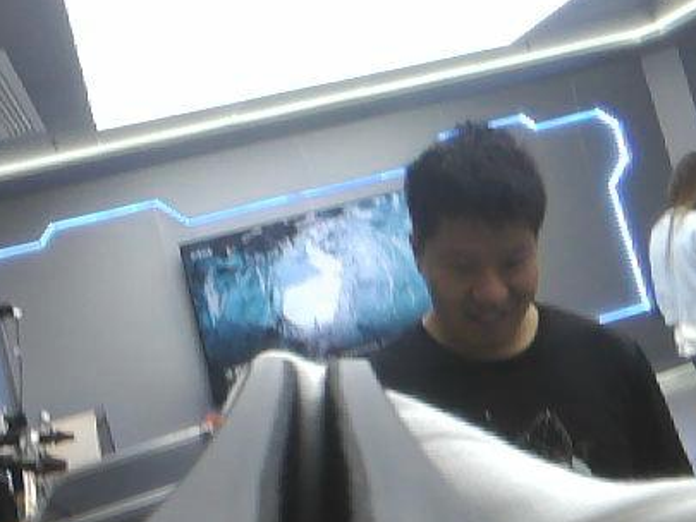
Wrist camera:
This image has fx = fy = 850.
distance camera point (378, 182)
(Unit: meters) About 6.226 meters from the camera.
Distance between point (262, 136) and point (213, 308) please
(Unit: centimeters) Approximately 130.1 centimeters.
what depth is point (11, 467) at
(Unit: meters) It's roughly 3.021 meters from the lens.
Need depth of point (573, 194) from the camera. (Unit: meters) Estimated at 6.102 meters.
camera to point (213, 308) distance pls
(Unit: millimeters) Estimated at 5928 millimeters.
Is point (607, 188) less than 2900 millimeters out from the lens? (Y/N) N
